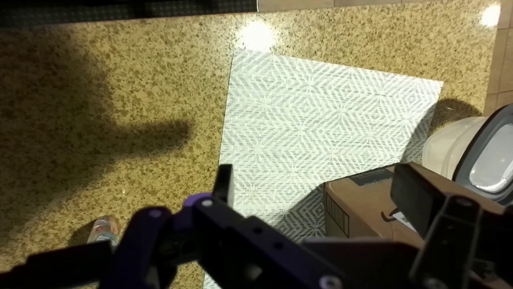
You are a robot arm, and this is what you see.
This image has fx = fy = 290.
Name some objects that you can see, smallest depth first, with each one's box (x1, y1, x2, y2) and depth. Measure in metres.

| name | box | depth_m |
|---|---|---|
| brown cardboard box | [324, 163, 504, 248] | 0.404 |
| white patterned placemat | [220, 50, 443, 241] | 0.437 |
| clear plastic container | [422, 117, 487, 179] | 0.490 |

